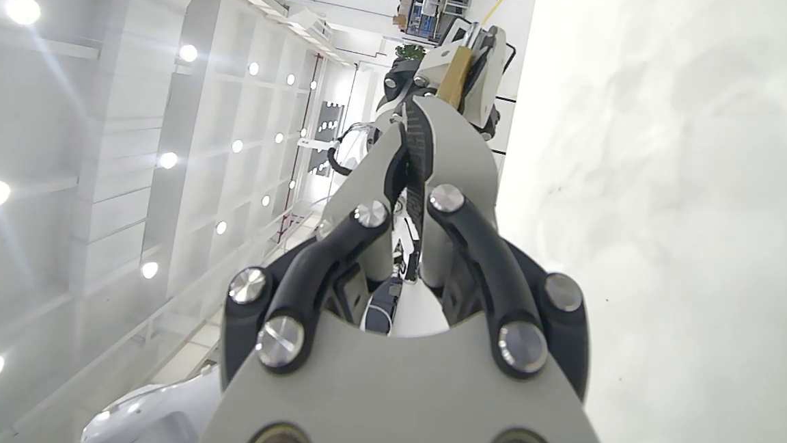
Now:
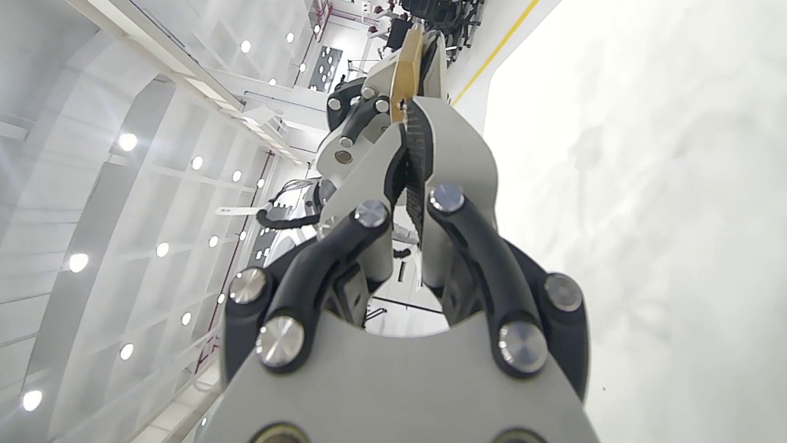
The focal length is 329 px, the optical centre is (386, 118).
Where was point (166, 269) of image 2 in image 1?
[243, 162]
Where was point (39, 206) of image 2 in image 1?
[126, 118]
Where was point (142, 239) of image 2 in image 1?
[218, 138]
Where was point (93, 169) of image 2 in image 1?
[164, 80]
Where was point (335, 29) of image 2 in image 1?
out of view
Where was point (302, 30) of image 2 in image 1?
out of view
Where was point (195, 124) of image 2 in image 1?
[244, 32]
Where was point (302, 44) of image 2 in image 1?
out of view
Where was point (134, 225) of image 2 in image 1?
[208, 128]
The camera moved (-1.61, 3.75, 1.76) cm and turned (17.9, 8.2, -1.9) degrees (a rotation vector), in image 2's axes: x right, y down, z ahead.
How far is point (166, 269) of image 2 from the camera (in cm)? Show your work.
Same point in image 1: (243, 162)
Lens distortion: too large to triangulate
Depth ~ 440.0 cm
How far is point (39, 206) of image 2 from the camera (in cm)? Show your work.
Same point in image 1: (126, 118)
Lens distortion: too large to triangulate
Depth ~ 259.3 cm
